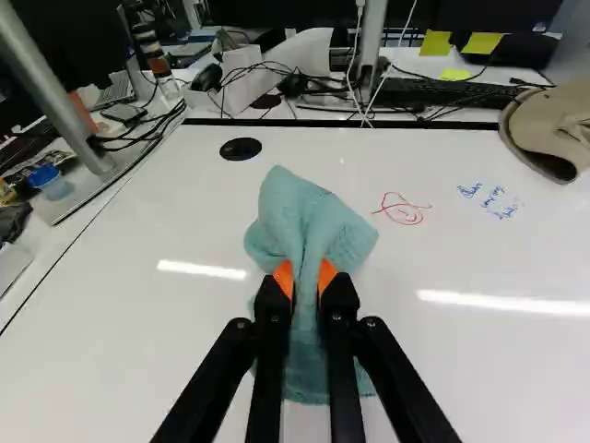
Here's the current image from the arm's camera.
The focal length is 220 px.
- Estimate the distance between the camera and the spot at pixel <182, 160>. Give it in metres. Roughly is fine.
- 0.44 m.
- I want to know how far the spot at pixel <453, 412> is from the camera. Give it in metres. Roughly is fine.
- 0.19 m.
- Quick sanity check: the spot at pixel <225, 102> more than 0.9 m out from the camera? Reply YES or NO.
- NO.
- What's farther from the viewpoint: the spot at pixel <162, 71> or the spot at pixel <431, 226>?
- The spot at pixel <162, 71>.
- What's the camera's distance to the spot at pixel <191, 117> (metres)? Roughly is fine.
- 0.54 m.
